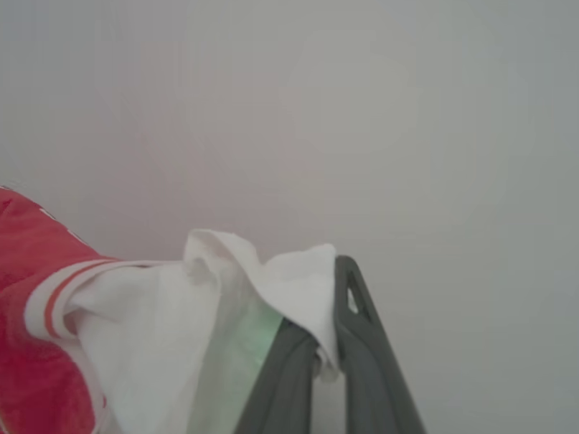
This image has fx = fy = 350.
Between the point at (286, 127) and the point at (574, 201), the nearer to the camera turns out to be the point at (574, 201).
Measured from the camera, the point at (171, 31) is 13 in away.
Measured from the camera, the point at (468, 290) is 13 in away.
